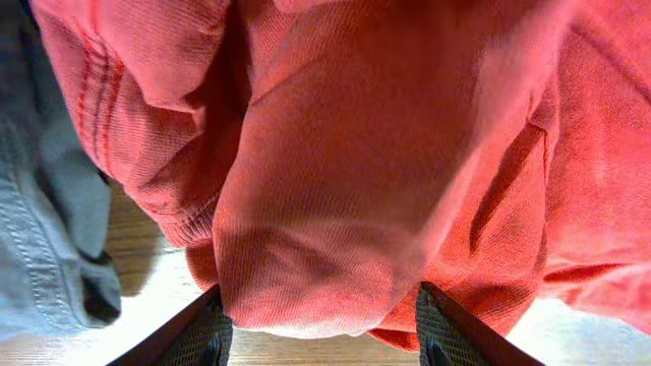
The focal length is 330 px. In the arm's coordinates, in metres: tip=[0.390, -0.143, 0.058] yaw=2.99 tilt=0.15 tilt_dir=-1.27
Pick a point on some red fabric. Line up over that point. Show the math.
Red fabric: at (371, 145)
Where the gripper would land: (323, 300)
Offset right in the picture ≈ 0.011 m
Offset up in the picture ≈ 0.044 m
Picture right, in the arm's axes = (cos(yaw), sin(yaw)) = (cos(2.99), sin(2.99)) = (-0.989, 0.151)
Picture up, in the arm's axes = (-sin(yaw), cos(yaw)) = (-0.151, -0.989)
Move = offset right × picture right + offset up × picture up = 0.011 × (-0.989, 0.151) + 0.044 × (-0.151, -0.989) = (-0.018, -0.042) m
New position = tip + move = (0.390, -0.143) + (-0.018, -0.042) = (0.372, -0.185) m
Distance to move = √((-0.018)² + (-0.042)²) = 0.046 m
Already lined up (within 0.02 m)? 0.046 ≥ 0.02, so no
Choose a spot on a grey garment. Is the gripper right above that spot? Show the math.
Grey garment: at (59, 284)
Where the gripper would land: (323, 300)
Offset right in the picture ≈ -0.112 m
Offset up in the picture ≈ -0.022 m (as if seen from straight overhead; perspective puts the point's pixel above the landing spot)
Picture right, in the arm's axes = (cos(yaw), sin(yaw)) = (cos(2.99), sin(2.99)) = (-0.989, 0.151)
Picture up, in the arm's axes = (-sin(yaw), cos(yaw)) = (-0.151, -0.989)
Move = offset right × picture right + offset up × picture up = -0.112 × (-0.989, 0.151) + (-0.022) × (-0.151, -0.989) = (0.114, 0.005) m
New position = tip + move = (0.390, -0.143) + (0.114, 0.005) = (0.504, -0.138) m
Distance to move = √(0.114² + 0.005²) = 0.114 m
Lined up (within 0.02 m)? 0.114 ≥ 0.02, so no
